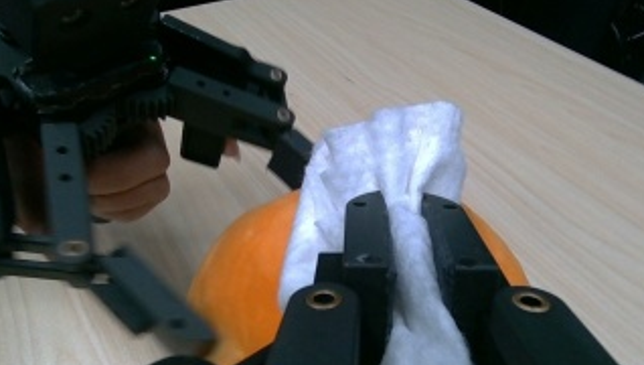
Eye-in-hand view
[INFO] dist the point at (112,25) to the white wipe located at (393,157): 9.8 centimetres
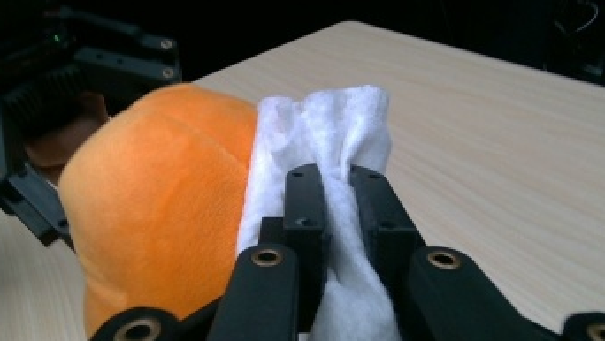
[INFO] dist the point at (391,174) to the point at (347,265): 28.5 centimetres
